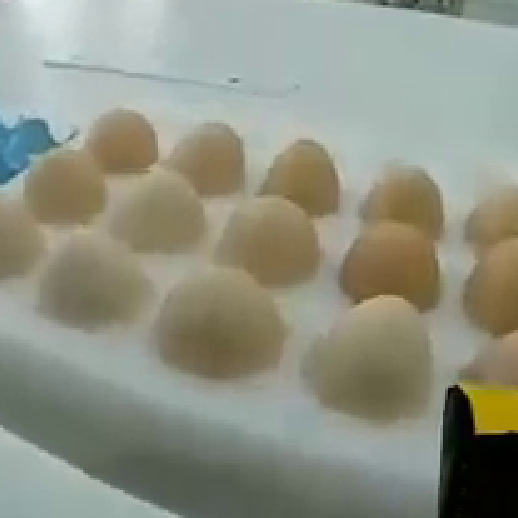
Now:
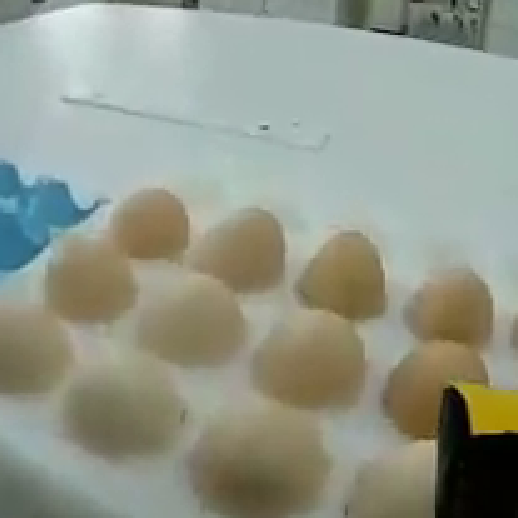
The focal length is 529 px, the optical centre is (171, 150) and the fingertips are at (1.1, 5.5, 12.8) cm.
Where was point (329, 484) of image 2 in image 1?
[287, 348]
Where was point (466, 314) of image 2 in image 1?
[415, 203]
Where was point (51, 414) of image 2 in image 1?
[27, 295]
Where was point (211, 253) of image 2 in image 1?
[176, 163]
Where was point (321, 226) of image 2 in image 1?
[280, 141]
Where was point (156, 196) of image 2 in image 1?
[126, 117]
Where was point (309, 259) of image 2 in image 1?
[267, 168]
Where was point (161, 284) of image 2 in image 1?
[130, 190]
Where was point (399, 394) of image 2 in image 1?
[352, 273]
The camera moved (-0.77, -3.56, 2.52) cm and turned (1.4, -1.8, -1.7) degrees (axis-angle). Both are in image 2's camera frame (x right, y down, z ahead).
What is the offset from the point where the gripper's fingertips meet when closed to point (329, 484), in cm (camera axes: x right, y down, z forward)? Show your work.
Match in image 1: (287, 348)
Lens distortion: too large to triangulate
Depth ~ 14.1 cm
Right of the camera ~ 5.1 cm
Down from the camera ~ 10.8 cm
Offset = (right, down, depth) - fingertips = (5.1, 10.8, 14.1) - (1.1, 5.5, 12.8) = (4.0, 5.3, 1.3) cm
Would closing now pinch that exact spot? no
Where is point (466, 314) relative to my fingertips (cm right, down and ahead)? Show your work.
Match in image 1: (415, 203)
Lens distortion: too large to triangulate
Depth ~ 19.0 cm
Right of the camera ~ 12.4 cm
Down from the camera ~ 6.9 cm
Offset = (right, down, depth) - fingertips = (12.4, 6.9, 19.0) - (1.1, 5.5, 12.8) = (11.3, 1.4, 6.2) cm
Would closing now pinch that exact spot? no
